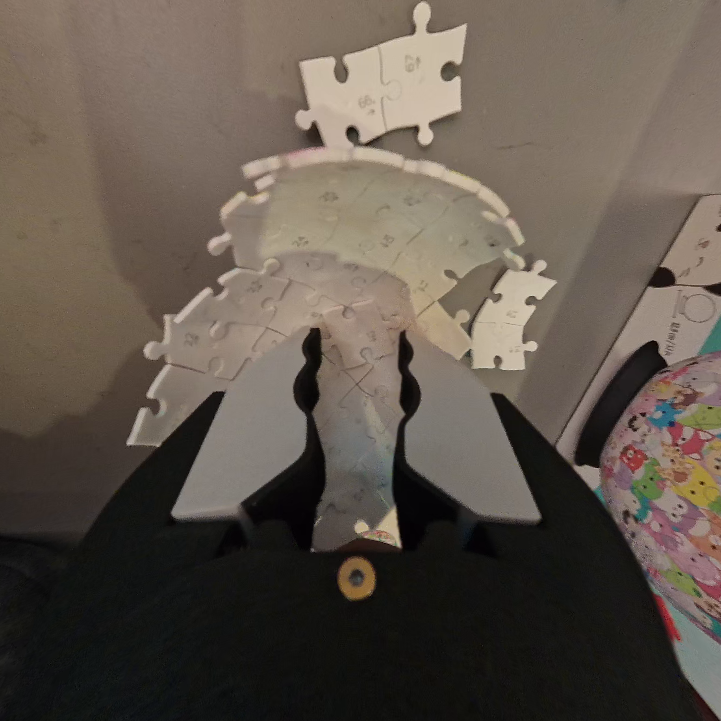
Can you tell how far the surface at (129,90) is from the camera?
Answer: 10.4 centimetres
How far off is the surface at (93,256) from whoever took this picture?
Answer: 12.3 centimetres
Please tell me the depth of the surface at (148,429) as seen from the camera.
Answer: 9.4 centimetres
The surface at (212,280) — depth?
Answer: 13.4 centimetres
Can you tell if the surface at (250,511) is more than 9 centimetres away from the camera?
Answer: nope
